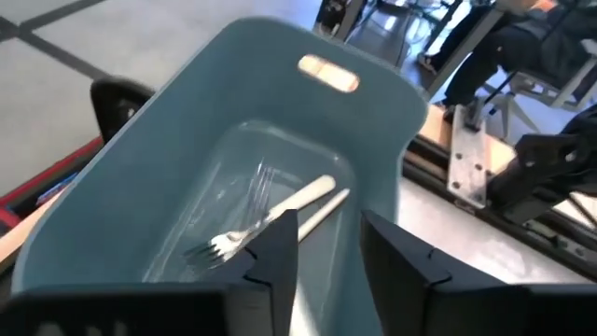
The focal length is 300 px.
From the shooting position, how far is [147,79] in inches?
53.02

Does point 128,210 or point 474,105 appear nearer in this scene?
point 128,210

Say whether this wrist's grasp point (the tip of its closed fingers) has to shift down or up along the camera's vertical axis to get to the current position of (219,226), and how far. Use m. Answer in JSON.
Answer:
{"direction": "down", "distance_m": 0.030}

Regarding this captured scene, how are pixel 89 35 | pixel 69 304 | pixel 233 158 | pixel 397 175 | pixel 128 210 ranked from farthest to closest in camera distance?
pixel 89 35
pixel 233 158
pixel 397 175
pixel 128 210
pixel 69 304

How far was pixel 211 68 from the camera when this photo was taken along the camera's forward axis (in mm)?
229

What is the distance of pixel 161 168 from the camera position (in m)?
0.212

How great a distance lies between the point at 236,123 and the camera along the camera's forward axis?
314 millimetres

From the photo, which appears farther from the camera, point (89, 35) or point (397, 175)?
point (89, 35)

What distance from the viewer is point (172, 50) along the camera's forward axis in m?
1.512

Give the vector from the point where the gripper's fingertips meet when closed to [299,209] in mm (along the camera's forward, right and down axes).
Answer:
(182, -11, 18)

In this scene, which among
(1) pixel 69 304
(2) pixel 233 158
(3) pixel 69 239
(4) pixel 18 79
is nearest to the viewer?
(1) pixel 69 304

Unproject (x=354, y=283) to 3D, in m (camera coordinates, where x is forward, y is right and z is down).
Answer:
(0.257, 0.045, 0.096)

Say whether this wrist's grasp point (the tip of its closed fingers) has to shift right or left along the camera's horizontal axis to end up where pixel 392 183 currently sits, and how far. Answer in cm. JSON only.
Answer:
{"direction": "right", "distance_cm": 6.5}

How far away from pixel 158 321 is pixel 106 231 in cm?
16.0

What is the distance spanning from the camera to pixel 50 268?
12.6cm

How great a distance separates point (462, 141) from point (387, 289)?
39.1 centimetres

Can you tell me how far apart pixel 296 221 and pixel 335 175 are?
23.7 cm

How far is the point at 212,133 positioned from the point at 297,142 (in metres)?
0.097

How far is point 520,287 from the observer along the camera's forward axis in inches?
1.48

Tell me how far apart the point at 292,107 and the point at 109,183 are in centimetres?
19.7

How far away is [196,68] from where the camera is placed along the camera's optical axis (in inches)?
8.20

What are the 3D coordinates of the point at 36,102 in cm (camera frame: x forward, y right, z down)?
(111.3, -98.5, -25.6)

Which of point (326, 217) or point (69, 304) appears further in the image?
point (326, 217)

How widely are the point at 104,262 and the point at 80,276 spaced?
23 millimetres

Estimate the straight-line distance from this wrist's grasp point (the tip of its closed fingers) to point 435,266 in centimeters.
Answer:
4.8

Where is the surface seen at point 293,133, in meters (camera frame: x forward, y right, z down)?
(0.337, -0.009, -0.041)

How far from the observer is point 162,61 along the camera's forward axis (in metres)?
1.445
